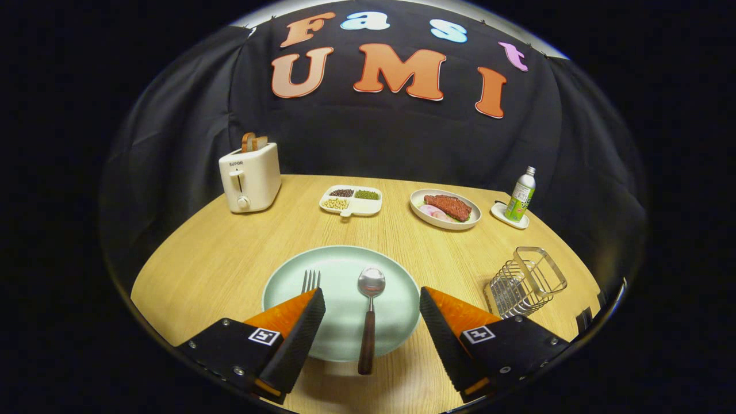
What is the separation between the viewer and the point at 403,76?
54.4 centimetres

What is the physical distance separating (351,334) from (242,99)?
1073 mm

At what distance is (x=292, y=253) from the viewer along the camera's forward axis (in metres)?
0.294

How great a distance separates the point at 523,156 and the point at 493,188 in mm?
279

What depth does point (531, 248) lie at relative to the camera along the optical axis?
19.3 centimetres

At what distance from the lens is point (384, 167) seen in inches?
30.06

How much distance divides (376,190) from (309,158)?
16.02 inches

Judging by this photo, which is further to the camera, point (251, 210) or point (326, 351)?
point (251, 210)

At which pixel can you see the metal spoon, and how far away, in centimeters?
[370, 305], 21.2 centimeters

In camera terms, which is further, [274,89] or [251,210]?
[274,89]

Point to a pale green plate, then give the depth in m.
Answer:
[397, 299], 0.223 m

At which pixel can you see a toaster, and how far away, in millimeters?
(250,176), 349 millimeters

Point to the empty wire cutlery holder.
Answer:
(526, 281)

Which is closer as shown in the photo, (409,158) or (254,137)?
(254,137)

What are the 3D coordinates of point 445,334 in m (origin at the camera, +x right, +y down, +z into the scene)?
(0.040, 0.076, 0.078)

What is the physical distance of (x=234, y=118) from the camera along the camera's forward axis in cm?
61.1

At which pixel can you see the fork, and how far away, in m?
(311, 280), 0.240 m

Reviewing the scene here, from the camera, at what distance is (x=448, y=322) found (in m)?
0.085

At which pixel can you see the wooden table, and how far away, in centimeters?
(218, 259), 24.6 centimeters

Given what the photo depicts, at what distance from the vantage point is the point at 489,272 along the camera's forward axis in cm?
28.4

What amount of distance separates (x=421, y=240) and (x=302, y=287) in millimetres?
244

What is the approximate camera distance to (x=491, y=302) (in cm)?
21.1

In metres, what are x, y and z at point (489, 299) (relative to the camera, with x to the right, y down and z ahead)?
(0.179, 0.150, 0.222)
